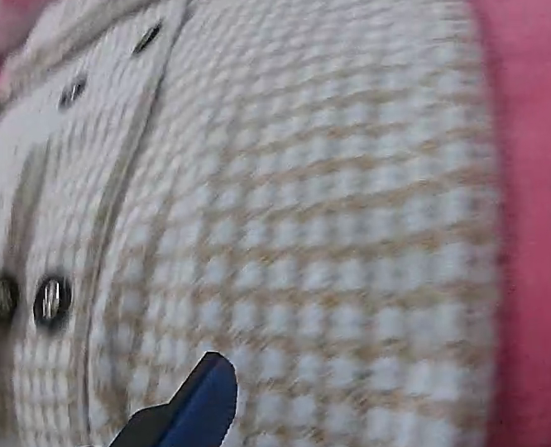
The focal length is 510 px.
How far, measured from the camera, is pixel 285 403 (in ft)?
0.462

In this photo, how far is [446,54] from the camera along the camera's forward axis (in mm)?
149

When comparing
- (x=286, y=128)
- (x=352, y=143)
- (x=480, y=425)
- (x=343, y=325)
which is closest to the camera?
(x=480, y=425)

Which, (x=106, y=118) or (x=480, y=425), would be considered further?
(x=106, y=118)

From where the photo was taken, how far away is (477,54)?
14.8 centimetres

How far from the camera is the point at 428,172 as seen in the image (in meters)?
0.130

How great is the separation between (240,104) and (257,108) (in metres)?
0.011

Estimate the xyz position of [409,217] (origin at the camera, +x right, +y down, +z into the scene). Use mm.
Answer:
(35, -2, 128)

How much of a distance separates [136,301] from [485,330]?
12.4 cm

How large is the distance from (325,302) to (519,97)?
0.088 m

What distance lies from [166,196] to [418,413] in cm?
12.7

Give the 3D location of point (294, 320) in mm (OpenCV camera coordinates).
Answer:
(5, 27, 144)

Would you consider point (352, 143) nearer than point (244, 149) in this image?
Yes

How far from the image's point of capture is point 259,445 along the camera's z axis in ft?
0.471

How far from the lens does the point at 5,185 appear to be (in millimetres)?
289

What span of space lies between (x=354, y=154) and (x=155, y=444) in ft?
0.333

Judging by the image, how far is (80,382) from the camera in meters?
0.186

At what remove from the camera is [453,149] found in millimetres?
128

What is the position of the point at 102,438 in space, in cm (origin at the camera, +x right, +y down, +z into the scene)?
(-6.9, 7.8, 17.3)

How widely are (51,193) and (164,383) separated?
0.142 meters

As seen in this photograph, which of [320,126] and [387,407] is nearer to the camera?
[387,407]

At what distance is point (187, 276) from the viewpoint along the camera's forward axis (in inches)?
6.81

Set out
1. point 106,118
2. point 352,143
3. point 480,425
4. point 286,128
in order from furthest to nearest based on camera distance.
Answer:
point 106,118, point 286,128, point 352,143, point 480,425
